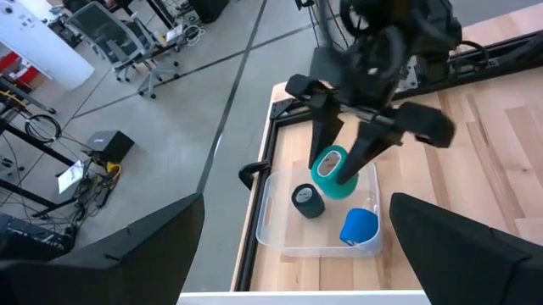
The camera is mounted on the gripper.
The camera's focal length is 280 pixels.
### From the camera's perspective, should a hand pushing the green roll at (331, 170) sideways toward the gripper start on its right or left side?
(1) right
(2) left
(1) right

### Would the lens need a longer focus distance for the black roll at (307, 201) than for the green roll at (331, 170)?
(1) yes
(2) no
(1) yes

